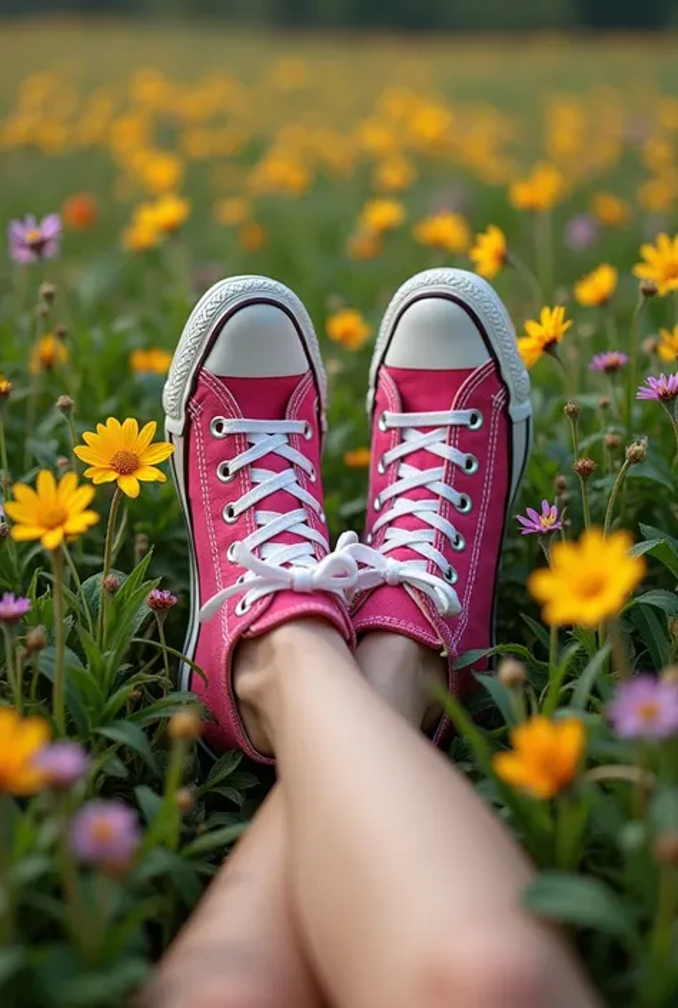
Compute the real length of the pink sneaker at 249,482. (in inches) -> ~10.3 inches
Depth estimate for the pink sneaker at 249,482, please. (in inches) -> ~37.2 inches
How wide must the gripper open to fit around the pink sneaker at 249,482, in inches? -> ~3.0 inches
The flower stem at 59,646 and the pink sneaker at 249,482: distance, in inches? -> ~8.5 inches
